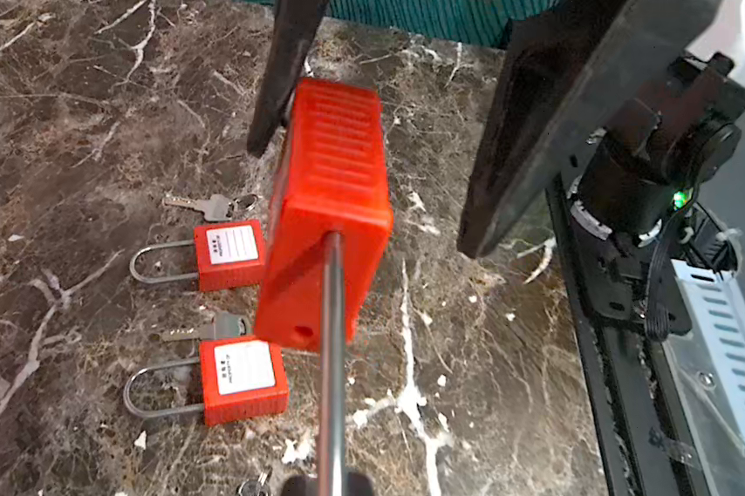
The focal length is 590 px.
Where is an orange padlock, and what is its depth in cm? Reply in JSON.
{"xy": [330, 175], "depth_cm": 11.0}
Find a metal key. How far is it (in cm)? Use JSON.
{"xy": [254, 495], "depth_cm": 29.7}
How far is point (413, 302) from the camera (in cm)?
39.8
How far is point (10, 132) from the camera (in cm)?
46.4
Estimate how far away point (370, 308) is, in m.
0.39
